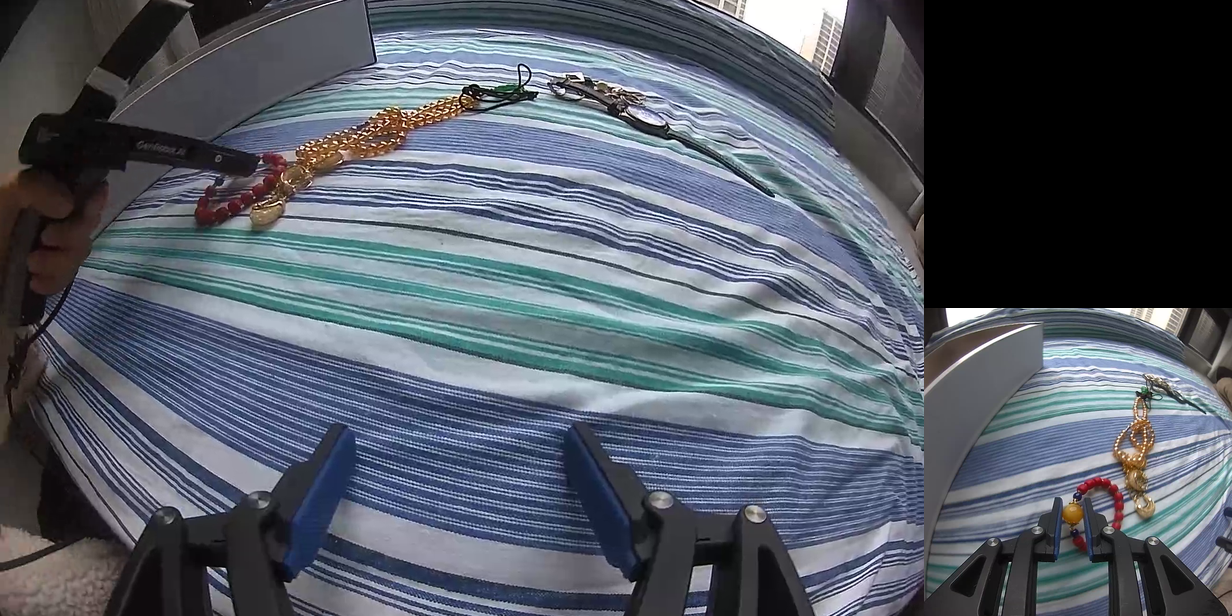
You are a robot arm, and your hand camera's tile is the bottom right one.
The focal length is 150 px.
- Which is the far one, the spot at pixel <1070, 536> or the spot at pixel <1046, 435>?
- The spot at pixel <1046, 435> is the farther one.
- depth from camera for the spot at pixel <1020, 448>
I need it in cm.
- I'd estimate 14.7 centimetres.
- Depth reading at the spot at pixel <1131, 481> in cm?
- It's 14.0 centimetres away.
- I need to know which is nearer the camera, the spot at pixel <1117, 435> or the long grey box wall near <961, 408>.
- Going with the long grey box wall near <961, 408>.
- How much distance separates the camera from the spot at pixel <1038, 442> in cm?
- It's about 15.3 centimetres away.
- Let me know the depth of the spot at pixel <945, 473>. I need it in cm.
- Its depth is about 10.3 centimetres.
